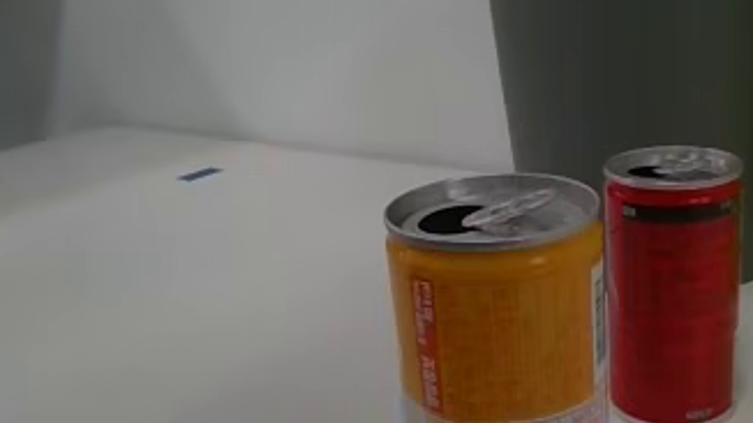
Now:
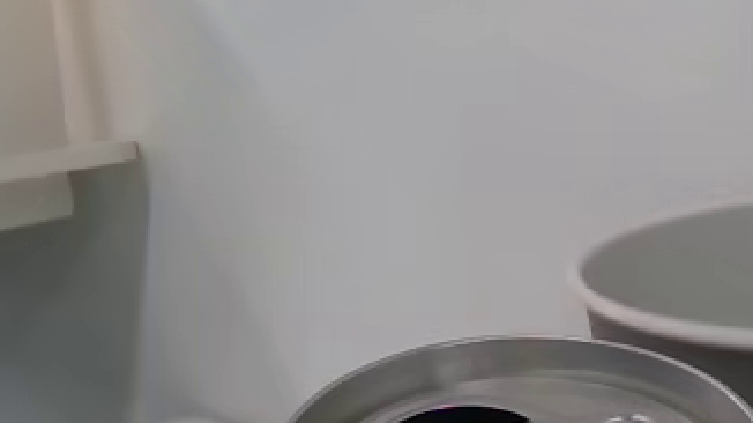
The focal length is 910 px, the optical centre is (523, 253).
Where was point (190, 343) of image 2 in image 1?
[110, 55]
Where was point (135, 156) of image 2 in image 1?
out of view
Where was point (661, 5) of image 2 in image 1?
out of view
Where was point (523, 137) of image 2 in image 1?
out of view
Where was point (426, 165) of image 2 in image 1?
out of view
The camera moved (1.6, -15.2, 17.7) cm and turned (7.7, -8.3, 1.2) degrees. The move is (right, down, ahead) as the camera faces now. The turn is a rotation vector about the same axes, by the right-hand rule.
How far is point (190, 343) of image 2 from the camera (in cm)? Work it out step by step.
Match in image 1: (110, 55)
Lens distortion: small
Corrected for the turn = (110, 55) rotated by (-7.7, 8.3, -1.2) degrees = (264, 194)
Parallax in y = 194 − 343 = -149 px
Pixels from centre = 194 − 253 = -59 px
Depth = (focal length × move down − pixels from centre × move ahead) ÷ parallax = (910 × (-15.2) − (-59) × 17.7) ÷ (-149) = (-13832 − (-1044.3)) ÷ (-149) = -12787.7 ÷ (-149) = 85.8 cm
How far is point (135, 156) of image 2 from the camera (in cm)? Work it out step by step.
Match in image 1: out of view, so can't triangulate
Depth ≈ 82.6 cm
